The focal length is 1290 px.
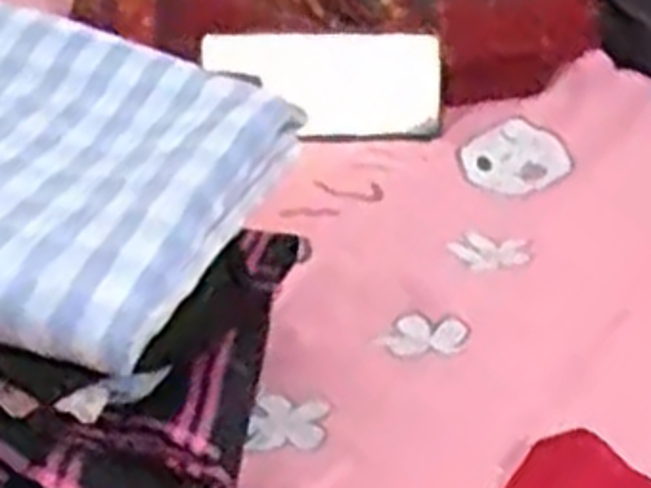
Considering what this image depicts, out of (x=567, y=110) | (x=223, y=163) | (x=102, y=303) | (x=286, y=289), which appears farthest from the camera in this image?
(x=567, y=110)

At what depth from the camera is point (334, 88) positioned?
0.84 metres

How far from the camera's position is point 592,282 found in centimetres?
67.6

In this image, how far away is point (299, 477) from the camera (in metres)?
0.54

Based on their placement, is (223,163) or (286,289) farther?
(286,289)

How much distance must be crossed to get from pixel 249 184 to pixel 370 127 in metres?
0.30

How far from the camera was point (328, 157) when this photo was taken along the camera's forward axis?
784 mm

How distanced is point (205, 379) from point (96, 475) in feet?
0.20

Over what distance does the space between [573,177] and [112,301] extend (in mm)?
413

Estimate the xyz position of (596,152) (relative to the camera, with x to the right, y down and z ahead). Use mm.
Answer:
(172, -58, 814)

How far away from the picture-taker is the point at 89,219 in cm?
48.6

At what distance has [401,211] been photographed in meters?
0.74

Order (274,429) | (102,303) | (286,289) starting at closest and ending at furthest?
(102,303), (274,429), (286,289)

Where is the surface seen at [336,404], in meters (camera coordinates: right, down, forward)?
(0.005, 0.073, 0.590)

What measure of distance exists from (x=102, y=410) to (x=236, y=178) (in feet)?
0.35

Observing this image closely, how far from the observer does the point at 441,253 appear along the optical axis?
70.3 cm

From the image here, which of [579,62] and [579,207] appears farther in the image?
[579,62]

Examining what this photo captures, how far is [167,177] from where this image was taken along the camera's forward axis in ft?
1.66

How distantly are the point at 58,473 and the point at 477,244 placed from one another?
0.30 meters

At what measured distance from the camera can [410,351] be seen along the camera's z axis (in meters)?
0.63

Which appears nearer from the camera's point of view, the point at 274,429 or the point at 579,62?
the point at 274,429

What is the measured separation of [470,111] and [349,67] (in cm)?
8.5

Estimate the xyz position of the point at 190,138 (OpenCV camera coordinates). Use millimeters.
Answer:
(-56, -43, 532)
